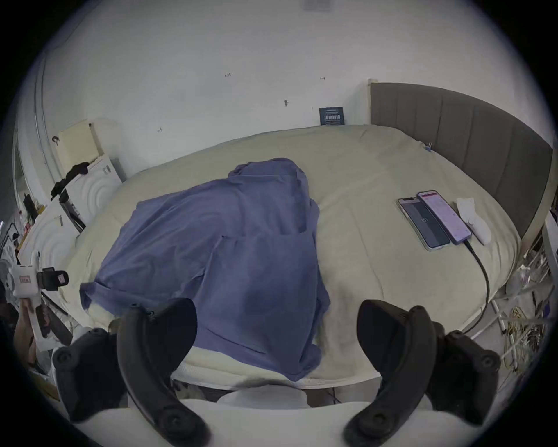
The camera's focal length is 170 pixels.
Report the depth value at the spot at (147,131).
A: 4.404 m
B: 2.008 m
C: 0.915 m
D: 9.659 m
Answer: C
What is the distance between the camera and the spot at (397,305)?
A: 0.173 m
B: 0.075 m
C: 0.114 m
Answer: A
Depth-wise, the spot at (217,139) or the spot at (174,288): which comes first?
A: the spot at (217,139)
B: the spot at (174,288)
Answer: B
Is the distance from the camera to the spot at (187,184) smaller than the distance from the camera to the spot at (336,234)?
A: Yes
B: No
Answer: B
